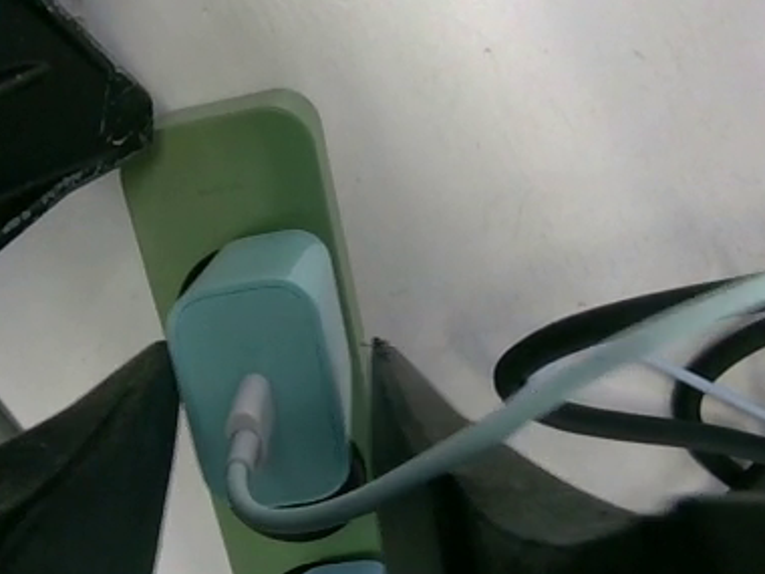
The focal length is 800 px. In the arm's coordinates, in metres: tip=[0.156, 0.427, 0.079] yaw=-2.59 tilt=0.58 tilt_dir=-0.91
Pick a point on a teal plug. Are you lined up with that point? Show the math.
Teal plug: at (260, 365)
Spot straight below the gripper: (272, 360)
Offset right in the picture ~ -0.001 m
Offset up in the picture ~ 0.001 m
Picture right, in the arm's axes = (cos(yaw), sin(yaw)) = (cos(-2.59), sin(-2.59)) = (-0.852, -0.524)
Picture up, in the arm's axes = (-sin(yaw), cos(yaw)) = (0.524, -0.852)
Move = offset right * picture right + offset up * picture up = -0.001 * (-0.852, -0.524) + 0.001 * (0.524, -0.852) = (0.001, 0.000) m
Goal = tip + move = (0.156, 0.427) + (0.001, 0.000) = (0.157, 0.427) m
Distance to move = sqrt(0.001**2 + 0.000**2) = 0.001 m
Lined up (within 0.02 m)? 0.001 < 0.02, so yes
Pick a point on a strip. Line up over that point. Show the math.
Strip: at (244, 166)
Spot straight below the gripper: (272, 360)
Offset right in the picture ~ -0.010 m
Offset up in the picture ~ 0.030 m
Picture right, in the arm's axes = (cos(yaw), sin(yaw)) = (cos(-2.59), sin(-2.59)) = (-0.852, -0.524)
Picture up, in the arm's axes = (-sin(yaw), cos(yaw)) = (0.524, -0.852)
Move = offset right * picture right + offset up * picture up = -0.010 * (-0.852, -0.524) + 0.030 * (0.524, -0.852) = (0.024, -0.020) m
Goal = tip + move = (0.156, 0.427) + (0.024, -0.020) = (0.180, 0.407) m
Distance to move = sqrt(0.024**2 + (-0.020)**2) = 0.031 m
Lined up to begin with (within 0.02 m)? 0.031 >= 0.02, so no
